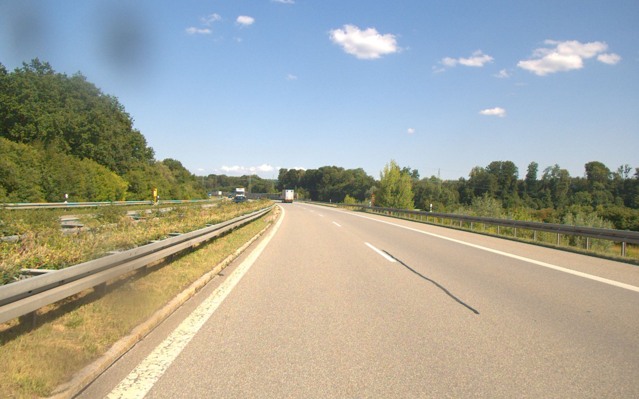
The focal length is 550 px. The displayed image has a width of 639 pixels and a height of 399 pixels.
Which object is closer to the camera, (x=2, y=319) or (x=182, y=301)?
(x=2, y=319)

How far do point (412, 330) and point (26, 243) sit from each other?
5.14m

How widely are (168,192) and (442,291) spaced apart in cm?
6989

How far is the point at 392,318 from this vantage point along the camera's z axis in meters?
7.07

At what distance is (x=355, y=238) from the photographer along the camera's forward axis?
21123 mm

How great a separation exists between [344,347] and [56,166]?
1580 inches

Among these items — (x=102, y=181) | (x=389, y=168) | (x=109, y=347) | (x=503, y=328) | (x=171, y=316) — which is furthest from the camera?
(x=389, y=168)

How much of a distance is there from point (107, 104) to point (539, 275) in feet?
233

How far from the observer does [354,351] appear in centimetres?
559

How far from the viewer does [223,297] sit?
28.1 ft

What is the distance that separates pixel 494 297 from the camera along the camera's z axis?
8659 millimetres

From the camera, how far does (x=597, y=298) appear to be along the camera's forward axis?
848 centimetres

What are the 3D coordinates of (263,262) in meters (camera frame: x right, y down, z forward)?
(-1.34, 1.45, 13.22)

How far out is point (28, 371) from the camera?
4.34 meters

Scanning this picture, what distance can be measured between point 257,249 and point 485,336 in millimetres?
11139

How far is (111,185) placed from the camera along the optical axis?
5300 cm

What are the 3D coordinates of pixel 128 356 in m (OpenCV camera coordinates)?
(-1.89, 1.48, 5.41)

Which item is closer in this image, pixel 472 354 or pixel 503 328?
pixel 472 354

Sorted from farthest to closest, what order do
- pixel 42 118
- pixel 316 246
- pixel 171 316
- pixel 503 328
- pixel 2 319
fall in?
pixel 42 118, pixel 316 246, pixel 171 316, pixel 503 328, pixel 2 319

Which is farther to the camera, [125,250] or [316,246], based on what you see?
[316,246]

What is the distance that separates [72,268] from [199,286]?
11.7ft

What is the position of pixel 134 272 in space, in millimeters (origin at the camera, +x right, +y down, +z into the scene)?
(-2805, 1062, 8325)

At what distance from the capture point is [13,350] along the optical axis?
467 centimetres
